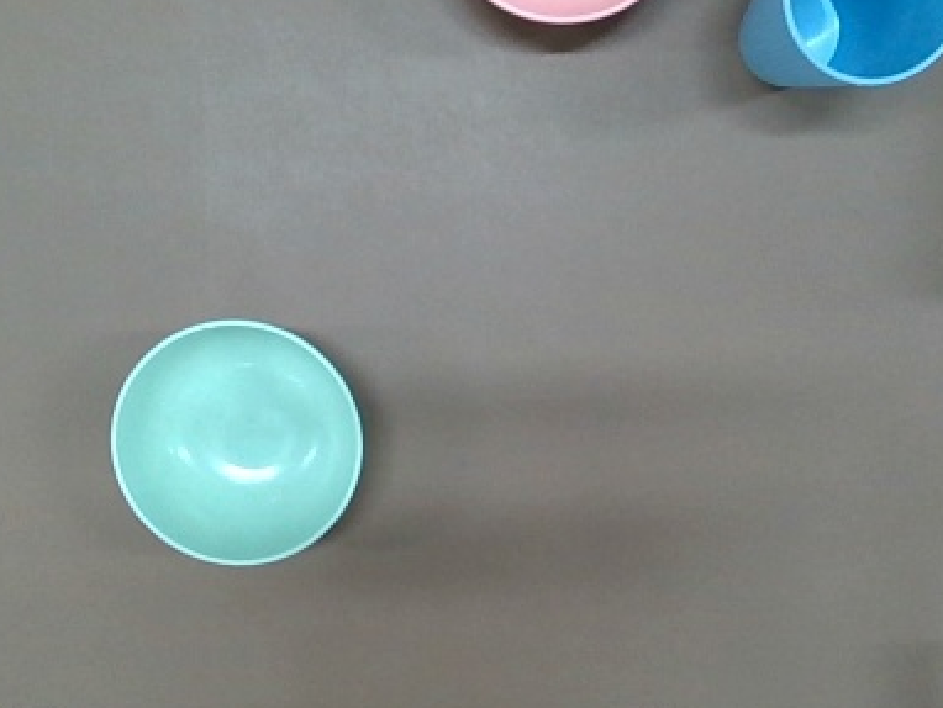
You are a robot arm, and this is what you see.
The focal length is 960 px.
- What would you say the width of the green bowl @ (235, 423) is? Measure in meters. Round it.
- 0.14 m
